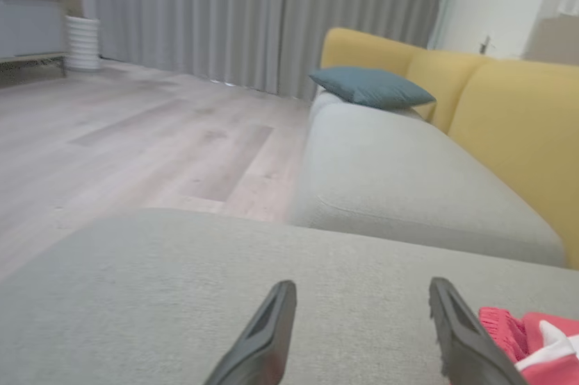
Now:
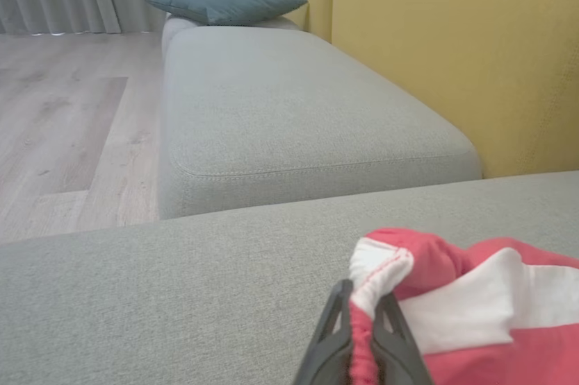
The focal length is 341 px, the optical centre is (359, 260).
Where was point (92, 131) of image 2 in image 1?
[238, 160]
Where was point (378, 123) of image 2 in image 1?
[479, 203]
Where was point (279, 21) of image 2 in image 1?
[408, 111]
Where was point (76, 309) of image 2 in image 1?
[251, 259]
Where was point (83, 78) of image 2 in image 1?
[240, 121]
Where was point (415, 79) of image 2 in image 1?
[517, 177]
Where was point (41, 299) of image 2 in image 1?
[229, 247]
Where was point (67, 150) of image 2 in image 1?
[215, 169]
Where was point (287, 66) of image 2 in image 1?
[410, 145]
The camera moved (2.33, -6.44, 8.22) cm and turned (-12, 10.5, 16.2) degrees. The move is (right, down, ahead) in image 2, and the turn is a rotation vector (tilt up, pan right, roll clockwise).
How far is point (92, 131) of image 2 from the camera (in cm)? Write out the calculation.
Same point in image 1: (238, 160)
Lens distortion: too large to triangulate
Depth by eye ≈ 125.4 cm
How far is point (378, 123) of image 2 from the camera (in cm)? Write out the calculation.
Same point in image 1: (479, 203)
Lens distortion: small
Without the rotation = (479, 203) rotated by (12, -10.5, -16.2) degrees = (388, 107)
Parallax in y = 107 − 123 = -16 px
Pixels from centre = 107 − 260 = -153 px
Depth = (focal length × move down − pixels from centre × move ahead) ÷ parallax = (341 × (-6.44) − (-153) × 8.22) ÷ (-16) = (-2196.04 − (-1257.66)) ÷ (-16) = -938.38 ÷ (-16) = 58.6 cm
